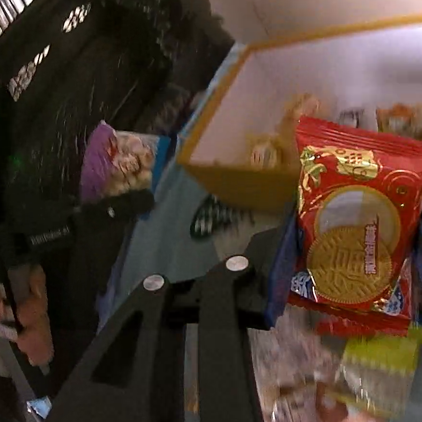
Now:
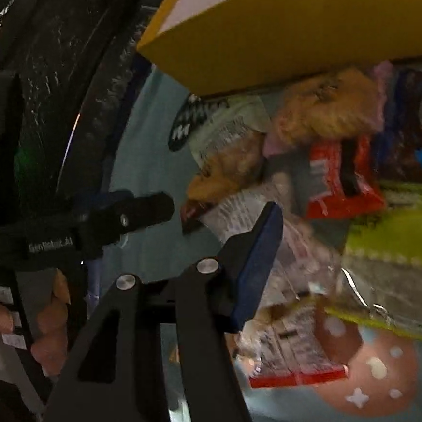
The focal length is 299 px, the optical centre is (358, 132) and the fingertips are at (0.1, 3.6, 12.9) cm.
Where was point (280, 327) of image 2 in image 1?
[291, 398]
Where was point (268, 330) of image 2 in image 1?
[283, 400]
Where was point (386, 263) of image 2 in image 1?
[372, 369]
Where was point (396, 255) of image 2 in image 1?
[379, 363]
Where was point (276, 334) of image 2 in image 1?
[288, 403]
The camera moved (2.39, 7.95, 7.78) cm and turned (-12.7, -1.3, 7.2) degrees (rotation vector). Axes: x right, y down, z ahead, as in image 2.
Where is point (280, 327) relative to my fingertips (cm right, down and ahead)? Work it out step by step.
Same point in image 1: (291, 398)
Lens distortion: large, but it mostly cancels out here
Corrected for the turn = (291, 398) rotated by (12.7, 1.3, -7.2) degrees = (332, 302)
Shift in x = 332 − 280 = 52 px
Pixels from centre = 332 − 358 = -26 px
Depth = (focal length × move right − pixels from centre × move ahead) ÷ shift = (299 × 2.39 − (-26) × 7.78) ÷ 52 = (714.61 − (-202.28)) ÷ 52 = 916.89 ÷ 52 = 17.6 cm
Right of the camera ≈ -5.6 cm
Down from the camera ≈ 14.0 cm
Offset = (right, down, depth) − fingertips = (-5.6, 14.0, 17.6) − (0.1, 3.6, 12.9) = (-5.7, 10.4, 4.7) cm
Is that point where the fingertips would close? no
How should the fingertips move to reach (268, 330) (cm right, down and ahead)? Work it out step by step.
Same point in image 1: (283, 400)
Lens distortion: large, but it mostly cancels out here
Corrected for the turn = (283, 400) rotated by (12.7, 1.3, -7.2) degrees = (326, 304)
Shift in x = 326 − 268 = 58 px
Pixels from centre = 326 − 358 = -32 px
Depth = (focal length × move right − pixels from centre × move ahead) ÷ shift = (299 × 2.39 − (-32) × 7.78) ÷ 58 = (714.61 − (-248.96)) ÷ 58 = 963.57 ÷ 58 = 16.6 cm
Right of the camera ≈ -6.2 cm
Down from the camera ≈ 13.7 cm
Offset = (right, down, depth) − fingertips = (-6.2, 13.7, 16.6) − (0.1, 3.6, 12.9) = (-6.3, 10.1, 3.7) cm
Is that point where the fingertips would close? no
